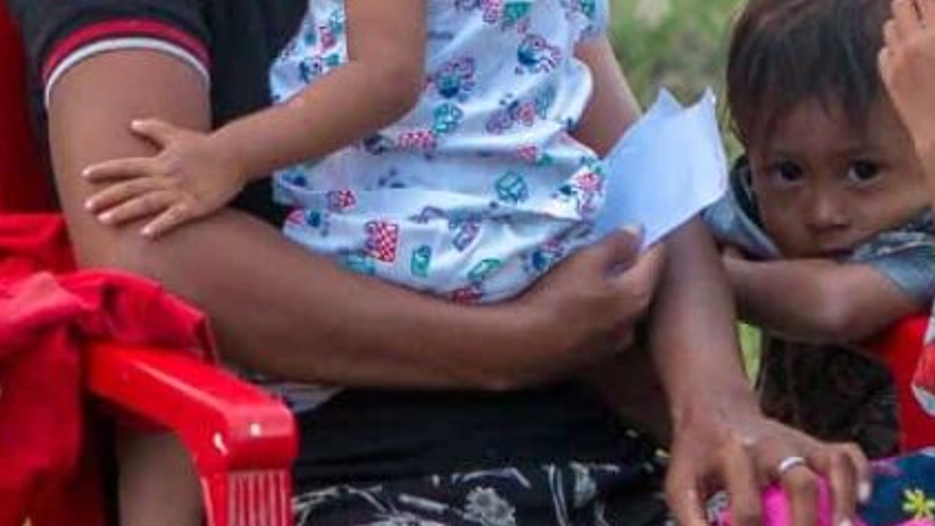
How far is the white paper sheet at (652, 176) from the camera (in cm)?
542.2
